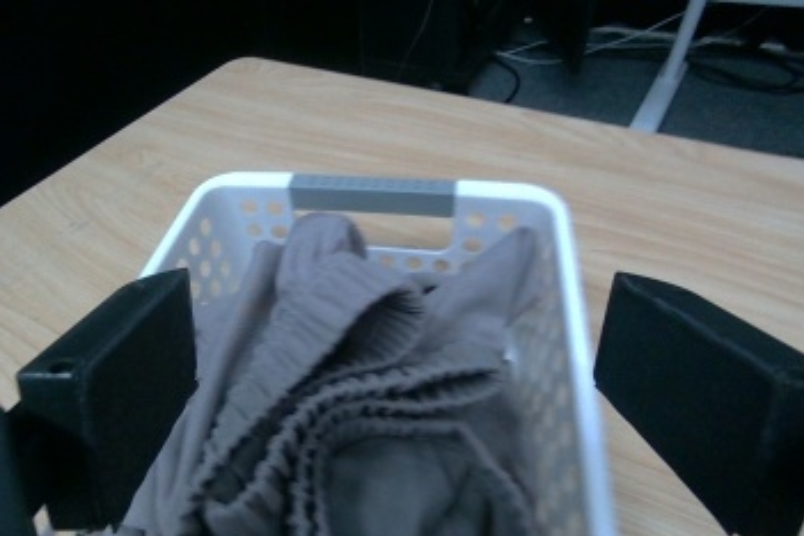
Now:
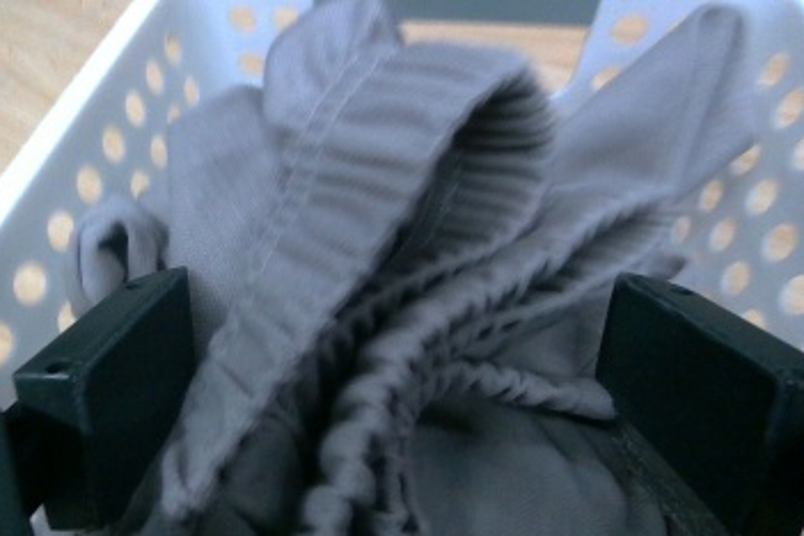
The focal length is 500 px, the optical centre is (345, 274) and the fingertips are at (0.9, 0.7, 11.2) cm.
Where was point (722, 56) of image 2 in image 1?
[528, 252]
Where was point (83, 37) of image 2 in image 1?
[143, 189]
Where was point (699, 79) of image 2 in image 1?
[518, 263]
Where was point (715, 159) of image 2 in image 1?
[523, 303]
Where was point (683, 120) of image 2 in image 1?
[509, 285]
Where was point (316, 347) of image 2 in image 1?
[279, 404]
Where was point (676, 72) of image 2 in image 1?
[508, 259]
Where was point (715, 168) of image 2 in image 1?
[524, 303]
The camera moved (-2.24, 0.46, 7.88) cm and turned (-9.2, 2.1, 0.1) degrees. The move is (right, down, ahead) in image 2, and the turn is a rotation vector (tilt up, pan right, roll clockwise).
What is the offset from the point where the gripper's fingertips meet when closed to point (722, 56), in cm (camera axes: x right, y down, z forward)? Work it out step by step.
In image 1: (528, 252)
Lens distortion: small
Without the rotation = (528, 252) rotated by (9.2, -2.1, -0.1) degrees = (511, 171)
Shift in x = 511 − 722 = -211 px
Pixels from centre = 511 − 345 = 166 px
Depth = (focal length × move right − pixels from centre × move ahead) ÷ shift = (500 × (-2.24) − 166 × 7.88) ÷ (-211) = (-1120 − 1308.08) ÷ (-211) = -2428.08 ÷ (-211) = 11.5 cm
Right of the camera ≈ 8.8 cm
Down from the camera ≈ -5.1 cm
From the fingertips = (right, down, depth) − fingertips = (8.8, -5.1, 11.5) − (0.9, 0.7, 11.2) = (7.9, -5.8, 0.3) cm
Would the fingertips close on that exact spot? no
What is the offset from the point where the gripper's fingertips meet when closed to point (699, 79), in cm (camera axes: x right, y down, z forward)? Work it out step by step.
In image 1: (518, 263)
Lens distortion: small
Without the rotation = (518, 263) rotated by (9.2, -2.1, -0.1) degrees = (500, 182)
Shift in x = 500 − 699 = -199 px
Pixels from centre = 500 − 345 = 155 px
Depth = (focal length × move right − pixels from centre × move ahead) ÷ shift = (500 × (-2.24) − 155 × 7.88) ÷ (-199) = (-1120 − 1221.4) ÷ (-199) = -2341.4 ÷ (-199) = 11.8 cm
Right of the camera ≈ 8.5 cm
Down from the camera ≈ -4.7 cm
From the fingertips = (right, down, depth) − fingertips = (8.5, -4.7, 11.8) − (0.9, 0.7, 11.2) = (7.6, -5.4, 0.6) cm
Would the fingertips close on that exact spot? no
